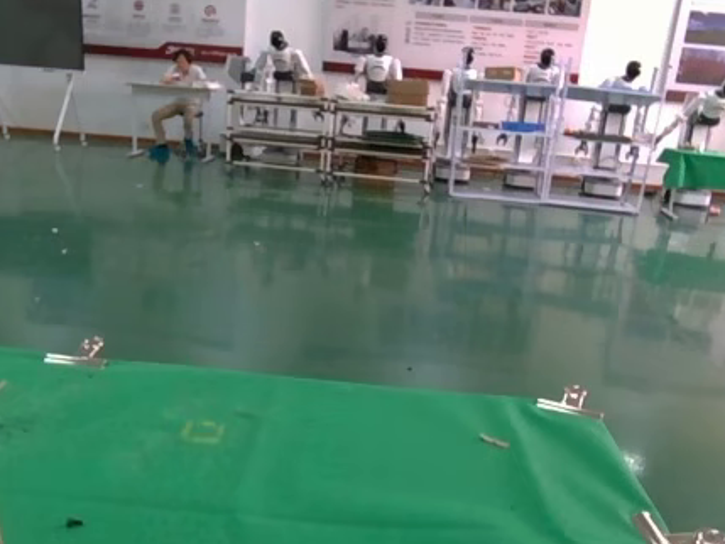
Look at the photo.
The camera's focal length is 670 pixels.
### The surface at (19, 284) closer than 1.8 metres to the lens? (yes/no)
No.

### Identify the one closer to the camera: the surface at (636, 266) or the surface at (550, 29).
surface at (636, 266)

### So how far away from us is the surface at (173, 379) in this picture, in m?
0.8

